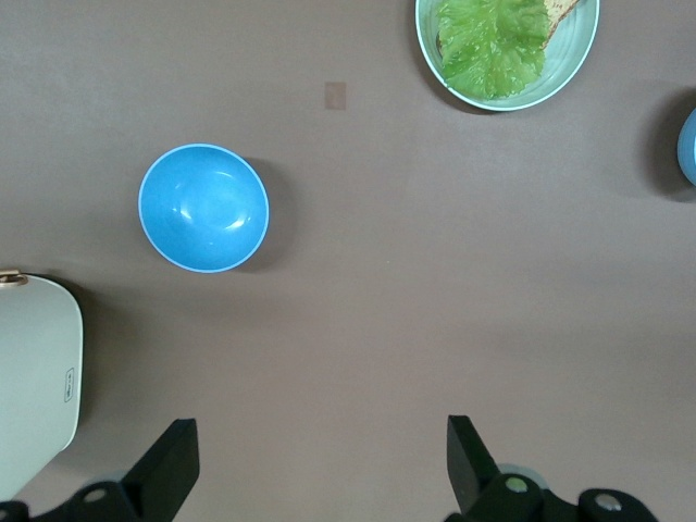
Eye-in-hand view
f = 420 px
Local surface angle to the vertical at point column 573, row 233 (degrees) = 90
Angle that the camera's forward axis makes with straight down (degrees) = 12
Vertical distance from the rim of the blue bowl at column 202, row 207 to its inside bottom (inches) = 1.8
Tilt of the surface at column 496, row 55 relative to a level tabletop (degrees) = 4
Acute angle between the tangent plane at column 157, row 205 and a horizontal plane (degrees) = 62
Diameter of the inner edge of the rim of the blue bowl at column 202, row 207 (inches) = 5.0
